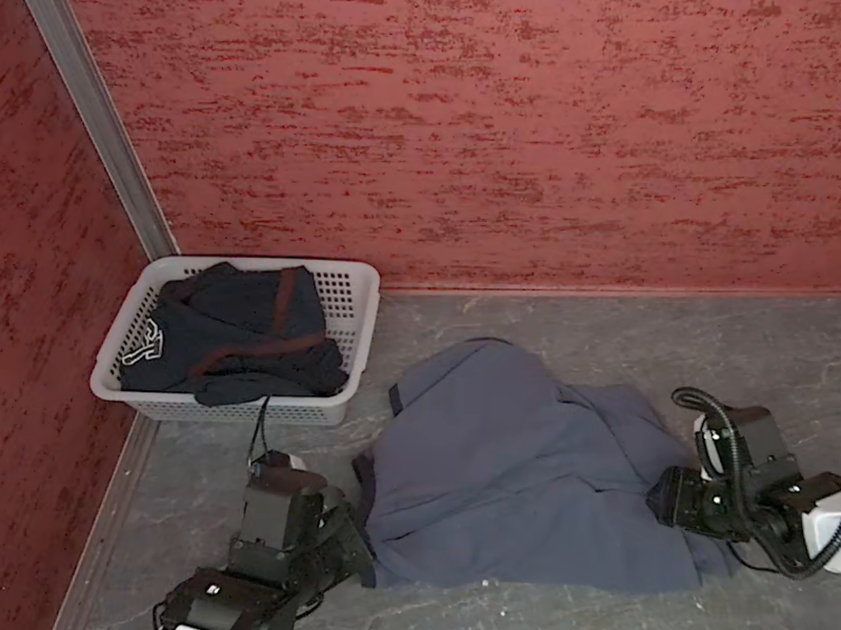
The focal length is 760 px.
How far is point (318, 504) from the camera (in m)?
0.65
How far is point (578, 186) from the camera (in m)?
1.10
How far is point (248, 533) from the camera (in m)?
0.62
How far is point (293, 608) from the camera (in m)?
0.62
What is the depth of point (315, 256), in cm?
120.9
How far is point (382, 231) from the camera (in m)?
1.18
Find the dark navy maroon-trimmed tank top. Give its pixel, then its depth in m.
(225, 334), 1.075 m
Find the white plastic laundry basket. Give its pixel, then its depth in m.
(348, 289), 1.156 m
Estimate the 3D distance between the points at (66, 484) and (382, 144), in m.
0.60
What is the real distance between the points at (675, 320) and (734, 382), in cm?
14.2
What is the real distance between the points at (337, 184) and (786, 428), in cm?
73.6
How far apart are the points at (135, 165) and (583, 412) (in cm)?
72.4
